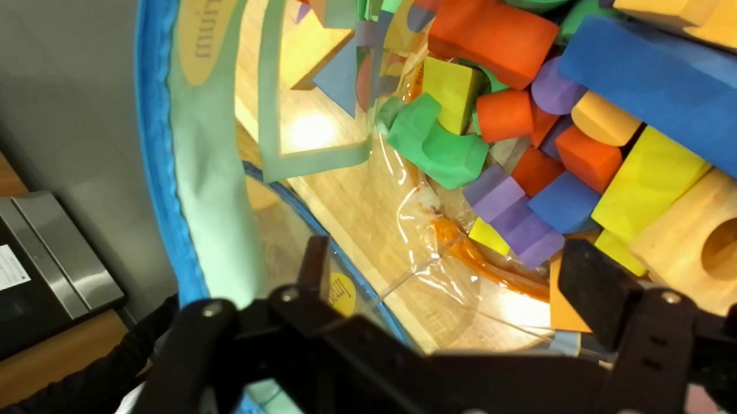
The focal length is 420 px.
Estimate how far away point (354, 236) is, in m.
0.45
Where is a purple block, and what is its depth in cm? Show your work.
Pixel: (559, 92)
Edge pixels: (539, 71), (572, 108)
Size in pixels = √((572 − 539)² + (108 − 71)²) = 50 px
Real size ≈ 3.2 cm
Depth = focal length × real size / size in pixels = 420 × 3.2 / 50 = 26.9 cm
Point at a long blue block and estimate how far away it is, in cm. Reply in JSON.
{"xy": [664, 76], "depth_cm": 21.3}
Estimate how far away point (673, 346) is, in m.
0.09
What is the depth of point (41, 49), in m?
2.17
